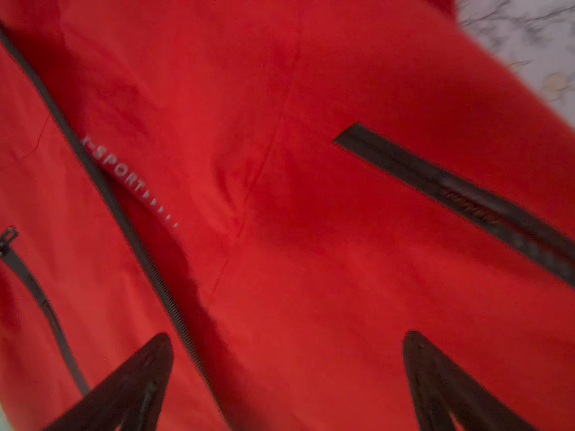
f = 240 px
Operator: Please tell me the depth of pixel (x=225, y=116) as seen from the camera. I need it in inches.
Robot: 4.9
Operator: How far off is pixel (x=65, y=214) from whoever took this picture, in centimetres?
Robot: 16.8
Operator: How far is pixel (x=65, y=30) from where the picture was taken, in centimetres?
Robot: 15.6
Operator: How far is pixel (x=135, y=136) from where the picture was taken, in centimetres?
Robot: 15.6
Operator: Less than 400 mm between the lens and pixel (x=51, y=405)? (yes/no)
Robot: yes
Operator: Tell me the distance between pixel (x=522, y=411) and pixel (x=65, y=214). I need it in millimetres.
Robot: 298
